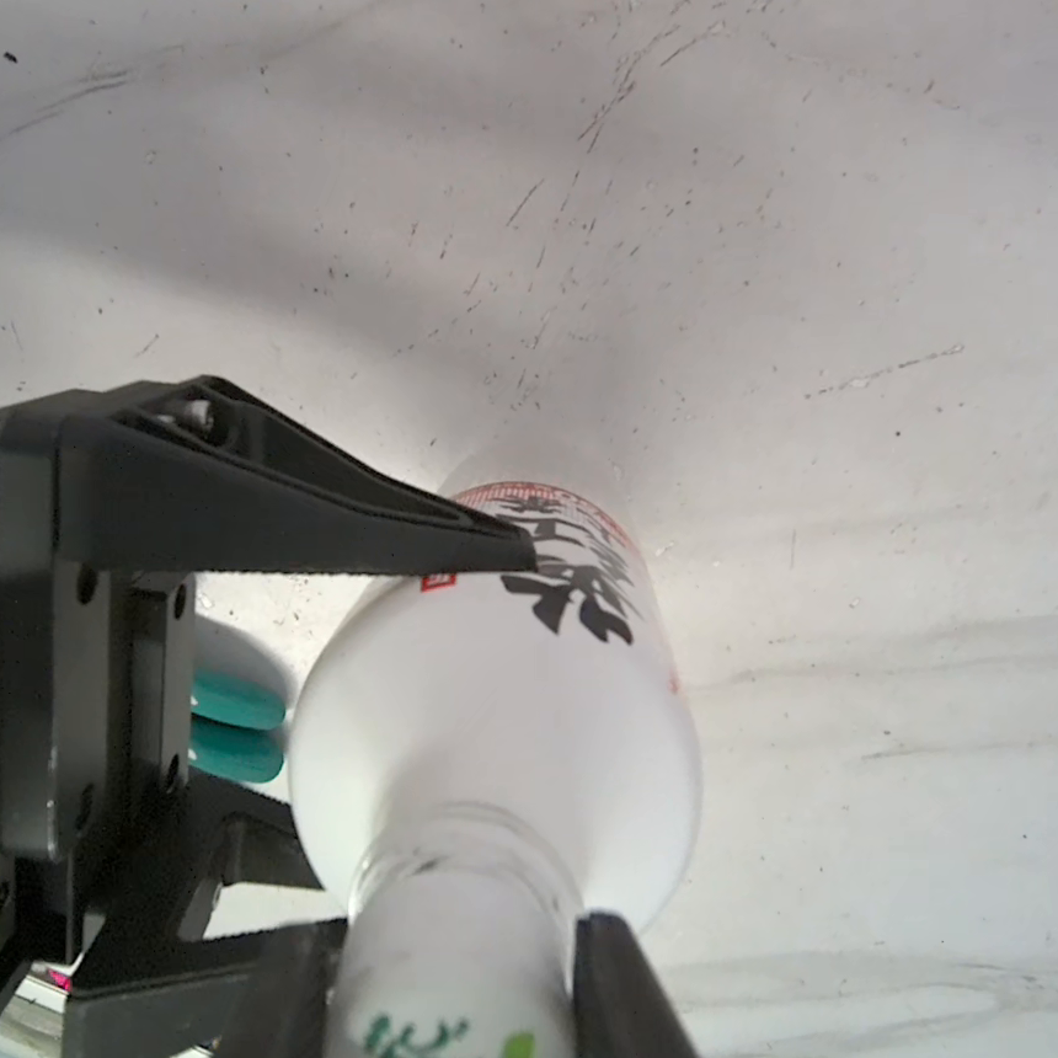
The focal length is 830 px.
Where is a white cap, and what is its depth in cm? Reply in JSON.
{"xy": [452, 995], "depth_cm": 8.6}
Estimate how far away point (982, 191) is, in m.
0.284
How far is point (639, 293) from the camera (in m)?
0.303
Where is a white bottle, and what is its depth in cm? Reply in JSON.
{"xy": [493, 754], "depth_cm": 12.5}
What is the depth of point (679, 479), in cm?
31.3
